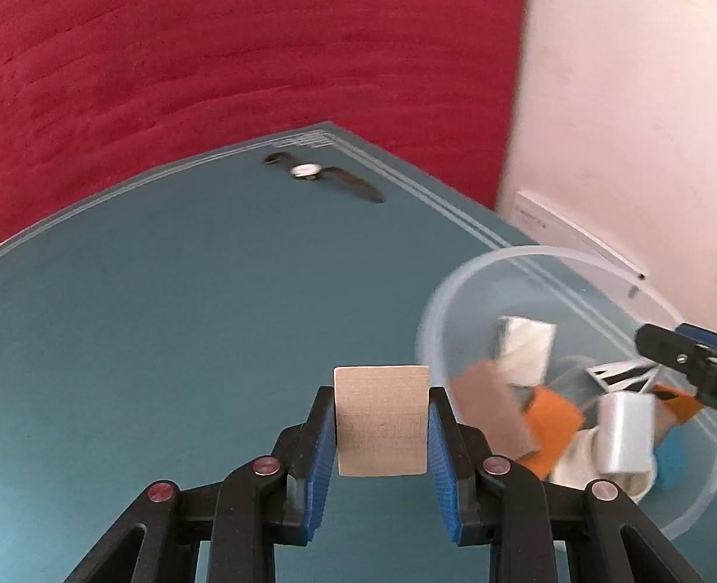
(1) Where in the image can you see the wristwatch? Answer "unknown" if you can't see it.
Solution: <318, 175>
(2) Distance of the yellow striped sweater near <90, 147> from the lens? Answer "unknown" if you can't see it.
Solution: unknown
